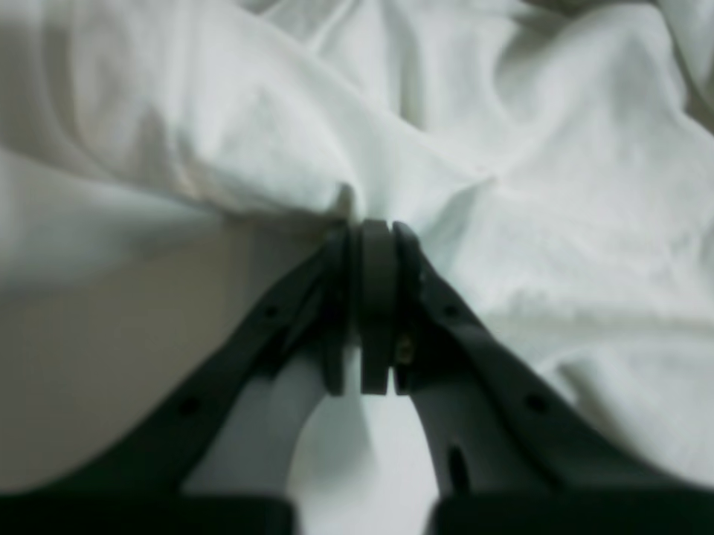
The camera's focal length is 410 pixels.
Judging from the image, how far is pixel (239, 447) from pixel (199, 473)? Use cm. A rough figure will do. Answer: roughly 1 centimetre
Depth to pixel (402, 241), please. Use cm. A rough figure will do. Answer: roughly 11 centimetres
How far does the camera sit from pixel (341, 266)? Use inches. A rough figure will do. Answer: roughly 4 inches
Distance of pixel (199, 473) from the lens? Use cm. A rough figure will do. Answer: roughly 5 centimetres
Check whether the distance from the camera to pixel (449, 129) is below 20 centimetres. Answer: yes
